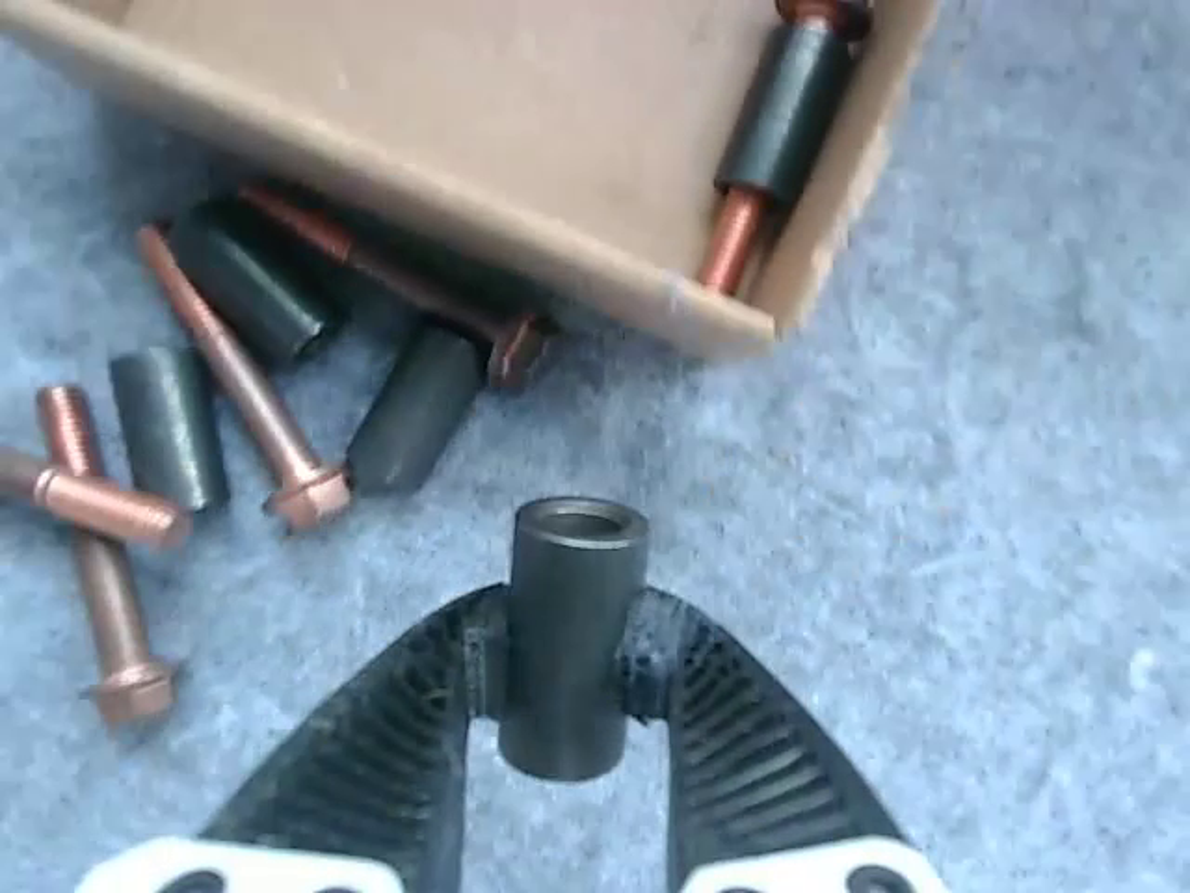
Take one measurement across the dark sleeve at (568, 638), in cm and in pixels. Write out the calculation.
True size ≈ 1.4 cm
Endpoints: (510, 633), (621, 643)
Size in pixels = sqrt((621 - 510)^2 + (643 - 633)^2) = 111 px
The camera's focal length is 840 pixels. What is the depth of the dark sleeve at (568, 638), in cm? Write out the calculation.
Distance = focal length * true size / size in pixels = 840 * 1.4 / 111 = 10.6 cm
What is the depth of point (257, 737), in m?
0.191
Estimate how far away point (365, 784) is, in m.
0.083
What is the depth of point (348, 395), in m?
0.190
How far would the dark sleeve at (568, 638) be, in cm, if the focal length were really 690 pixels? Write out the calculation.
Distance = focal length * true size / size in pixels = 690 * 1.4 / 111 = 8.7 cm
